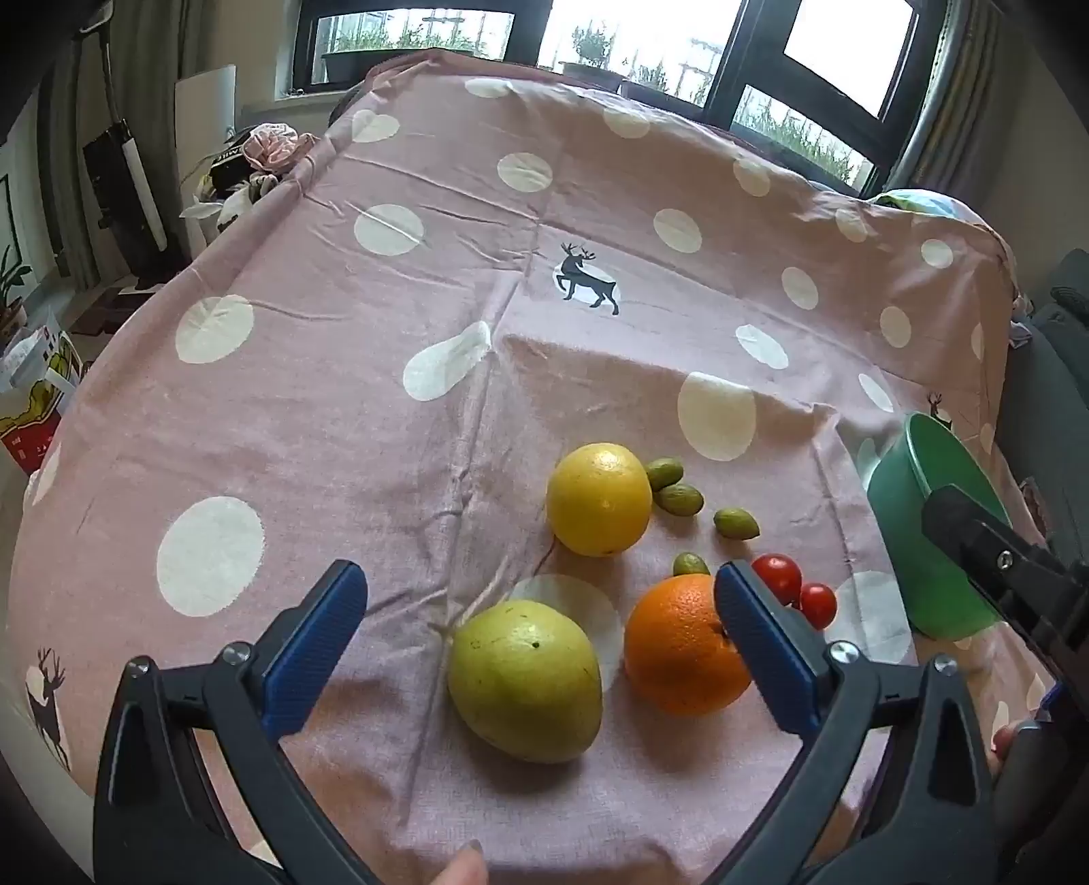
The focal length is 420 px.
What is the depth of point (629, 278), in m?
0.400
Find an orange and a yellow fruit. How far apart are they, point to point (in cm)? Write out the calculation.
Orange: pixel (682, 662), depth ≈ 13.5 cm
Yellow fruit: pixel (599, 489), depth ≈ 18.0 cm
Offset across the image ≈ 6.8 cm
Depth offset = 18.0 − 13.5 = 4.5 cm
Total distance = √(offset across the image² + depth offset²) = √(6.8² + 4.5²) = 8.2 cm
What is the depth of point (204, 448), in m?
0.185
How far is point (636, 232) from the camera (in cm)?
43.5
